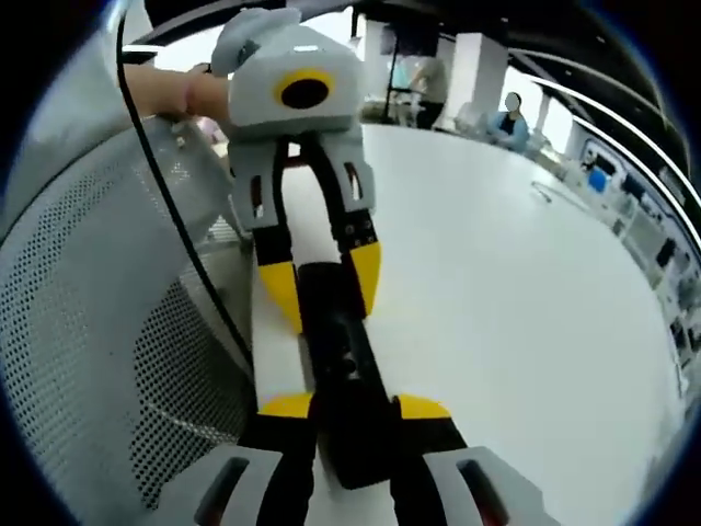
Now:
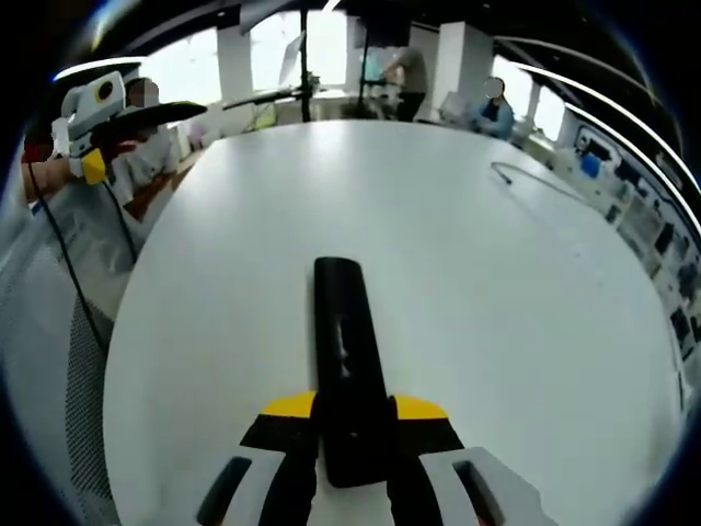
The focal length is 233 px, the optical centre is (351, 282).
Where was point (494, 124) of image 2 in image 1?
[510, 137]
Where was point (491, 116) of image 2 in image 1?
[507, 130]
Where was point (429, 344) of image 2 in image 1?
[550, 307]
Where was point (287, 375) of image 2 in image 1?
[493, 327]
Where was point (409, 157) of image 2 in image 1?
[476, 170]
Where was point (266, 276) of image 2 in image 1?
[442, 255]
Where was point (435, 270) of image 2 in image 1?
[535, 261]
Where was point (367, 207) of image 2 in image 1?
[477, 211]
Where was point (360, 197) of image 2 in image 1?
[468, 202]
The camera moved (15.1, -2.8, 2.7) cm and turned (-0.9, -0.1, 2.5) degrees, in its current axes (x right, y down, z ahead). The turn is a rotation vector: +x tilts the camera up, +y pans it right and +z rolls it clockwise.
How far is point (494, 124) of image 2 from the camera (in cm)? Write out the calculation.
In image 1: (510, 137)
Lens distortion: too large to triangulate
Depth by eye ~ 147.0 cm
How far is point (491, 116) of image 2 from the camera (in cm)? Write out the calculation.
In image 1: (507, 130)
Lens distortion: too large to triangulate
Depth by eye ~ 147.3 cm
